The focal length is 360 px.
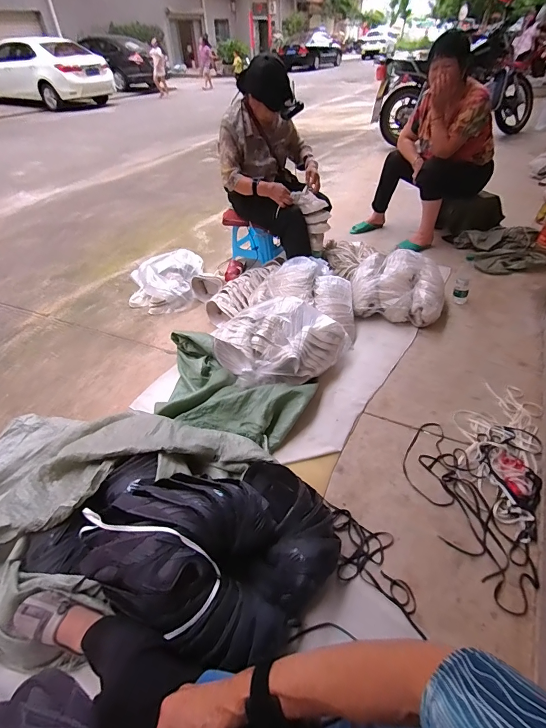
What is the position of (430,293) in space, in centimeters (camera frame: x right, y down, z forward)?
(66.8, -29.9, 154.2)

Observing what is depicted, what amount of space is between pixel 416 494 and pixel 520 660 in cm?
38.2

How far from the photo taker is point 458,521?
0.971m

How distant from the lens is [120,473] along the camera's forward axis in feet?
3.070

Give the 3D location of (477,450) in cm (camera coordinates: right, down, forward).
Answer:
(63.1, 26.6, 112.2)

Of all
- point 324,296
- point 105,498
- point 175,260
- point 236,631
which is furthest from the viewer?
point 175,260

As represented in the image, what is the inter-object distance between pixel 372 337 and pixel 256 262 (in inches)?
36.21

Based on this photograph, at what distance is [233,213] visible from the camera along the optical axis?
2089 millimetres

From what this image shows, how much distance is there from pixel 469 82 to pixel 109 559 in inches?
99.11

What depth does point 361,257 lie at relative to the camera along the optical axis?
1943 mm

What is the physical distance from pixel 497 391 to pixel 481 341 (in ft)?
1.256

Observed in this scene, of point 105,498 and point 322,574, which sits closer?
point 322,574

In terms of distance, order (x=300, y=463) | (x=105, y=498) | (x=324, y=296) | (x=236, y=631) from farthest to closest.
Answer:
(x=324, y=296) > (x=300, y=463) > (x=105, y=498) > (x=236, y=631)

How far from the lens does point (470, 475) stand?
1070mm

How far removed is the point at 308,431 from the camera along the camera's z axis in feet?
4.005

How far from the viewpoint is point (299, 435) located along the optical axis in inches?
47.43

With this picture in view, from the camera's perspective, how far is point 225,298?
1.709m

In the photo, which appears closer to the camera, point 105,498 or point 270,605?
point 270,605

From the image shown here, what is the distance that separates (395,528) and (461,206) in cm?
216.3

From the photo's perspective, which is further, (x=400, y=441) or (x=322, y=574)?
(x=400, y=441)

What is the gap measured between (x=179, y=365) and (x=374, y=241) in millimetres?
1743

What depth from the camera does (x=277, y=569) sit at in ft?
2.632

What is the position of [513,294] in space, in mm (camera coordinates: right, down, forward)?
(1225, -356, 1852)
